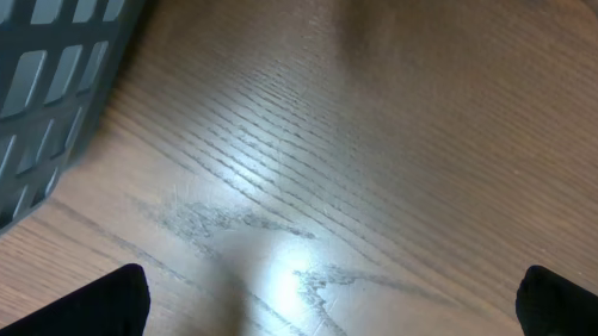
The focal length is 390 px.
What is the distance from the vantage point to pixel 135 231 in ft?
0.890

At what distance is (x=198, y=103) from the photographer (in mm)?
236

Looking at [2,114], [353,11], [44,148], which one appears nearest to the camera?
[2,114]

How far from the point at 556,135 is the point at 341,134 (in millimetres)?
128

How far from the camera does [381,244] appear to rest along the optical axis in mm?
253

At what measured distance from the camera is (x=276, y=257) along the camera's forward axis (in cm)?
26.6

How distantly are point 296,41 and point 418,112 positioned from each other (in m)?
0.082

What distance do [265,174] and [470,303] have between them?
0.541ft

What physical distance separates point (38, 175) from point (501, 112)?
246 mm

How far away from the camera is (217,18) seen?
21.9 centimetres

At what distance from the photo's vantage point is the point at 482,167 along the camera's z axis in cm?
22.8

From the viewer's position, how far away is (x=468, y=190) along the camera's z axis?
0.234 m

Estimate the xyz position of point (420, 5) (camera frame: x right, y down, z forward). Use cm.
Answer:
(6.7, -8.9, 20.3)

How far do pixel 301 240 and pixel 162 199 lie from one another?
3.70 inches

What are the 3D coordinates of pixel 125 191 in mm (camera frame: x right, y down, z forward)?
(-112, 15, 262)

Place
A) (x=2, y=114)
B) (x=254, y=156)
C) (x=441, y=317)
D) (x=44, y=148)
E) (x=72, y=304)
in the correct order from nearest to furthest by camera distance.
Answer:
(x=72, y=304)
(x=2, y=114)
(x=44, y=148)
(x=254, y=156)
(x=441, y=317)

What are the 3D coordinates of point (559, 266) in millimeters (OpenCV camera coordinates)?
(172, 65, 244)

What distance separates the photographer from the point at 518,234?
0.239m

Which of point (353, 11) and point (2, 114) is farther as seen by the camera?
point (353, 11)

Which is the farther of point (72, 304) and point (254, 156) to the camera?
point (254, 156)

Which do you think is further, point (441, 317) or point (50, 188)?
point (441, 317)

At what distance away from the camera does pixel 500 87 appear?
21.2 cm

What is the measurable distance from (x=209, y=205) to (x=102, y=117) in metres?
0.085
